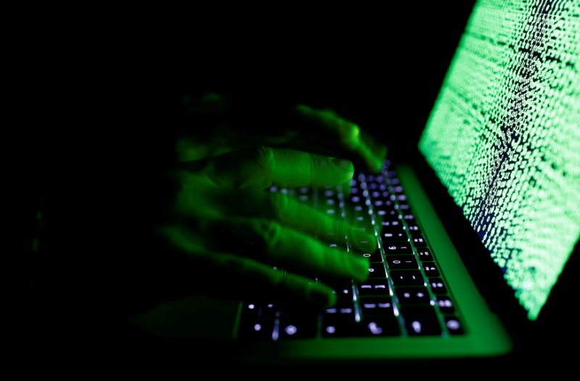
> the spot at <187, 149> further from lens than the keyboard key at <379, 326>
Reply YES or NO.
YES
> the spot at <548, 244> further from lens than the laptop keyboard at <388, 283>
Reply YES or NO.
NO
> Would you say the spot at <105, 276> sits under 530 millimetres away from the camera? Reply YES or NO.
YES
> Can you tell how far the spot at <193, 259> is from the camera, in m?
About 0.195 metres
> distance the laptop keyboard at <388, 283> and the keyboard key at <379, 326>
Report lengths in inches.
About 1.2 inches
